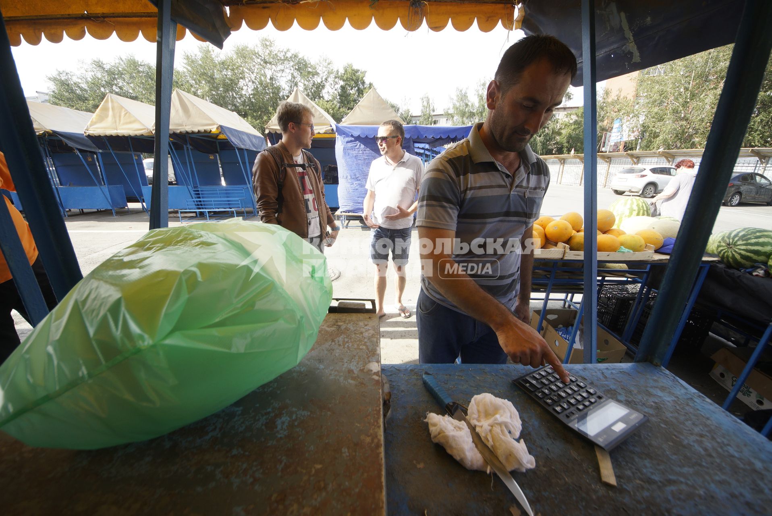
Between the black plastic crate at pixel column 689, row 328 and the white cloth rag at pixel column 488, row 429, the distance is 172 centimetres.
In camera coordinates, the man in striped polo shirt at pixel column 490, row 219 has a depth of 92 centimetres.
Comparing the black plastic crate at pixel column 689, row 328 with the white cloth rag, the object at greater depth is the black plastic crate.
